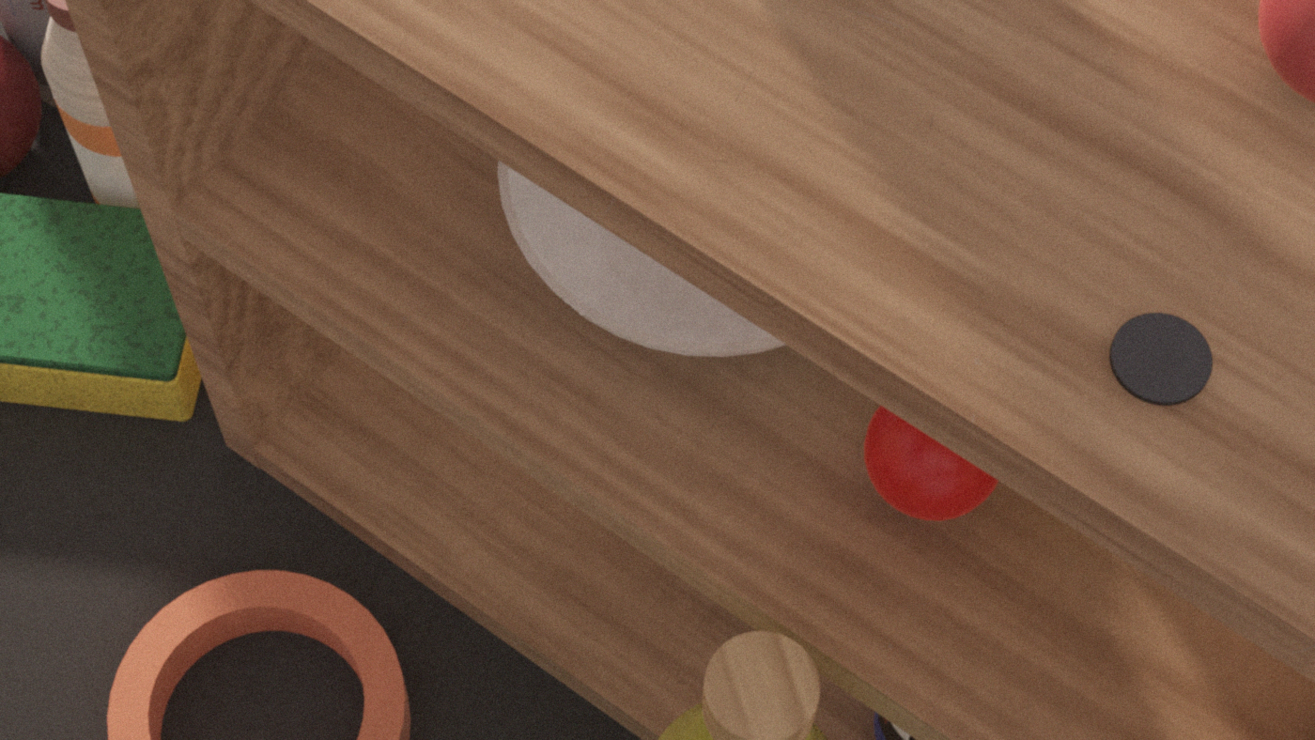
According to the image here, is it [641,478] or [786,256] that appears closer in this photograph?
[786,256]

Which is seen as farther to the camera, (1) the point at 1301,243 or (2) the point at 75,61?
(2) the point at 75,61

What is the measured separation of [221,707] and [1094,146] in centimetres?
44.0

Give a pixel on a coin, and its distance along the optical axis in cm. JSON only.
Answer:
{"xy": [1160, 359], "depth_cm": 47.3}

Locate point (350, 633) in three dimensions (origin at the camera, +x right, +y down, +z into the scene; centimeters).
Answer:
(-11.0, 9.4, 80.1)

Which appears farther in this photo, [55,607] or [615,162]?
[55,607]

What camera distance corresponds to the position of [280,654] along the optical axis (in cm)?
82.2

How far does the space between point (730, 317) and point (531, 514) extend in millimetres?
189

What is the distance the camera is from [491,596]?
81.6 cm

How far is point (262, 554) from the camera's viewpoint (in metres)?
0.840

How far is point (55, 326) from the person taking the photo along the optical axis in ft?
2.750

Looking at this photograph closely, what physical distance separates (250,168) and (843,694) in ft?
0.930

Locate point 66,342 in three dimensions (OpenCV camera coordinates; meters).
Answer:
(-0.221, -0.010, 0.835)

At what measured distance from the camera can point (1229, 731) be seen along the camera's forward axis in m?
0.617

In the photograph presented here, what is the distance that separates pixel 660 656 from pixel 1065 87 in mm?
355

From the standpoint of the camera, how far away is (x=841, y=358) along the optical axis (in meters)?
0.483

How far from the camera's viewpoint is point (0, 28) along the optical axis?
95.0 centimetres

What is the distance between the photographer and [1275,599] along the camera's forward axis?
0.451m
